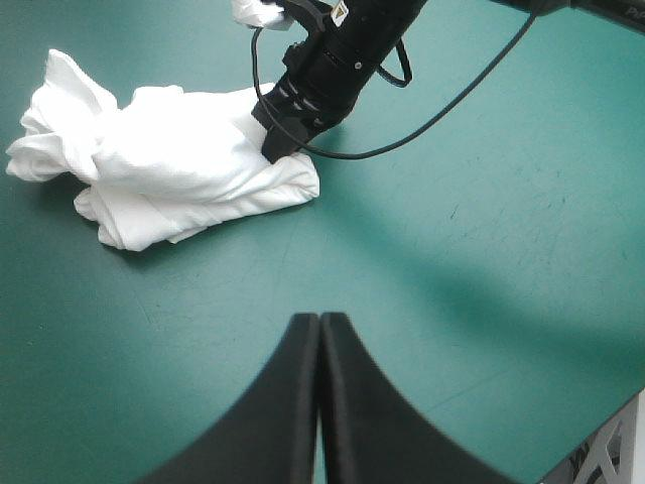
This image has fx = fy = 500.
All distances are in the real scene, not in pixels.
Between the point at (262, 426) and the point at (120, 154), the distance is 332mm.
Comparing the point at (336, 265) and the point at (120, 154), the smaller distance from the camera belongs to the point at (120, 154).
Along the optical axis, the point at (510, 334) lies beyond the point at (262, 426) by 384mm.
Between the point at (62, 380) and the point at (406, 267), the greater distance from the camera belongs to the point at (406, 267).
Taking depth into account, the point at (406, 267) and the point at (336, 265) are 67mm apart.
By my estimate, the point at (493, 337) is 452mm from the camera.
